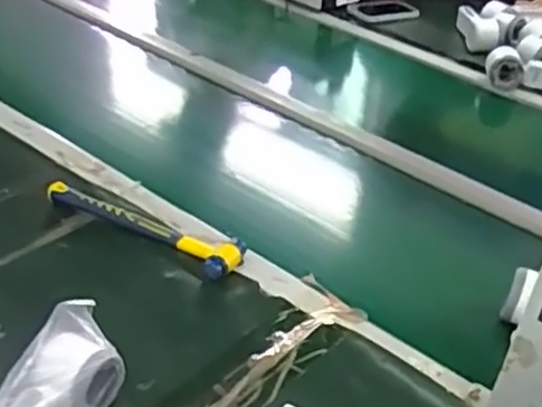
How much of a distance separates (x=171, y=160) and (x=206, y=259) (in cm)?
164.4

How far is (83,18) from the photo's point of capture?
4.885ft

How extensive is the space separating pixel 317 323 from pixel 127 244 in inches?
9.15

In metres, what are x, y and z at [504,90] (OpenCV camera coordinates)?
(0.398, -0.189, 1.260)

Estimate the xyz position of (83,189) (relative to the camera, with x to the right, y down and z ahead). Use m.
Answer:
(-0.223, -0.014, 0.894)

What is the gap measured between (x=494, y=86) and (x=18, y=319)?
0.889 metres

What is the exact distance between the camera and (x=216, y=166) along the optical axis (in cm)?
242.0

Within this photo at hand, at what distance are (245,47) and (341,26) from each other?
340 mm

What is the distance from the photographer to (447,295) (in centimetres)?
232.4

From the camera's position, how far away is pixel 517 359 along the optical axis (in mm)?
583

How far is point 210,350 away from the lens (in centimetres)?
68.8

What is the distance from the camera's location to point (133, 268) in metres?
0.774

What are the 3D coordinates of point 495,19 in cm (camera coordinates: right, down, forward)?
(41.8, -33.6, 139.4)

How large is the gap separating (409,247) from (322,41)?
104.4cm

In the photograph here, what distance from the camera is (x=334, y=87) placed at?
169.6 cm

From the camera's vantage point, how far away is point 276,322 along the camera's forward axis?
28.39 inches

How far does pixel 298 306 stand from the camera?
2.429ft
